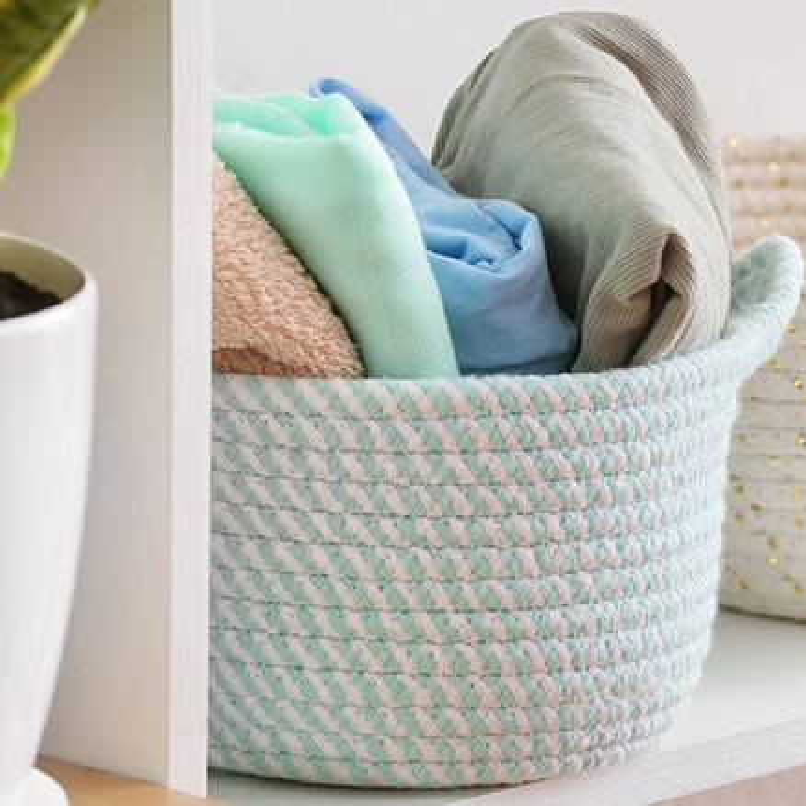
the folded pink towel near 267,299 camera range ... 97 centimetres
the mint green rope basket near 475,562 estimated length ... 25 centimetres
